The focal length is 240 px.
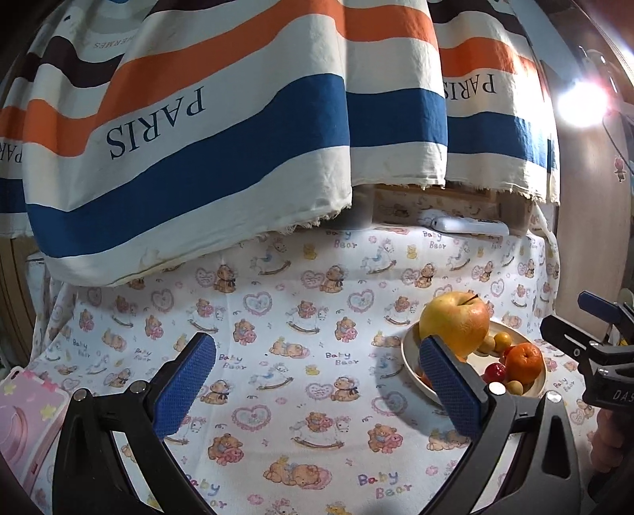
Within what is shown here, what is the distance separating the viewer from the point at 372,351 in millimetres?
286

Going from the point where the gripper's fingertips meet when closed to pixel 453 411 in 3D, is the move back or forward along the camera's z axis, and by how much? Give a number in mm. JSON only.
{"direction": "back", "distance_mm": 65}

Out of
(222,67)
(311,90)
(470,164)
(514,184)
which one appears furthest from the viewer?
(470,164)

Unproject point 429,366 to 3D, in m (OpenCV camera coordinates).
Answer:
(0.051, 0.046, 0.094)

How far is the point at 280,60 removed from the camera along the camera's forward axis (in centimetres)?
15.1

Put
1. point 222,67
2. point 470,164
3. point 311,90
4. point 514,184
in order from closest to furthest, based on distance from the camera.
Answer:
point 311,90 < point 222,67 < point 514,184 < point 470,164

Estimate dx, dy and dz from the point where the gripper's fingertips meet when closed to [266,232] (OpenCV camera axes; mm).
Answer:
(-40, -60, 63)

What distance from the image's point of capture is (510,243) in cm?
32.2

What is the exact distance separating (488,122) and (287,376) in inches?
16.65

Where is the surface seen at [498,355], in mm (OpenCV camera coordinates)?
(237, 118, 234)

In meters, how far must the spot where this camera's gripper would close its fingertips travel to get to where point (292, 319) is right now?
0.18

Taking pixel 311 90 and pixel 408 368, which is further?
pixel 408 368

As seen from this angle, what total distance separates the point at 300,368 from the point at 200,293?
15.2cm

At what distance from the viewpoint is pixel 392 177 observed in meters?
0.24

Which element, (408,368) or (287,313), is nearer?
(408,368)

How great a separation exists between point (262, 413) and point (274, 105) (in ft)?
0.88

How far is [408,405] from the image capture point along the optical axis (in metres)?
0.20

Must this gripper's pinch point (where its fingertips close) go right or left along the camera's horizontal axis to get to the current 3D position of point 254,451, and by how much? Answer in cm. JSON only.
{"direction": "left", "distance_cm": 4.9}

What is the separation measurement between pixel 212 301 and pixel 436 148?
0.32m

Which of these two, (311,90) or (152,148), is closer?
(311,90)

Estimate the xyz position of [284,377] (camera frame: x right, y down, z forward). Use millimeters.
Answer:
(-34, 122, 241)

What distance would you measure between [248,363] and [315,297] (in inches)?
4.54

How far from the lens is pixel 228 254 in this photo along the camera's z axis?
0.27 metres

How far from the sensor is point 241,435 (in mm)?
162

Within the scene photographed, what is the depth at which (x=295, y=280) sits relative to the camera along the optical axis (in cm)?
29.0

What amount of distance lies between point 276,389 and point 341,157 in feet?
0.73

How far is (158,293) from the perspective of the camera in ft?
0.88
